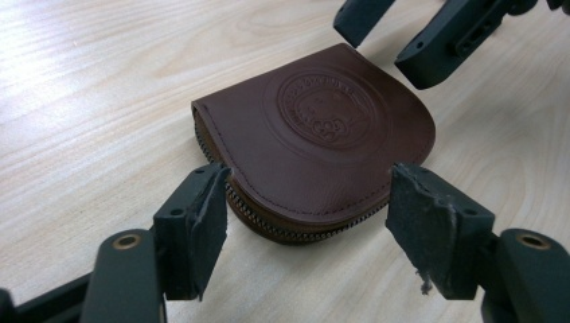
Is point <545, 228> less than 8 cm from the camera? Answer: no
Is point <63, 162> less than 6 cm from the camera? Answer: no
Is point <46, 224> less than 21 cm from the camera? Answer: yes
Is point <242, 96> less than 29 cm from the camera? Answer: yes
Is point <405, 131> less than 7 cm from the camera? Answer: no
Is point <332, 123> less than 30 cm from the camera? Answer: yes
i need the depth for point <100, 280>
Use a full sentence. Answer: In this image, the depth of point <100, 280> is roughly 5.2 cm.
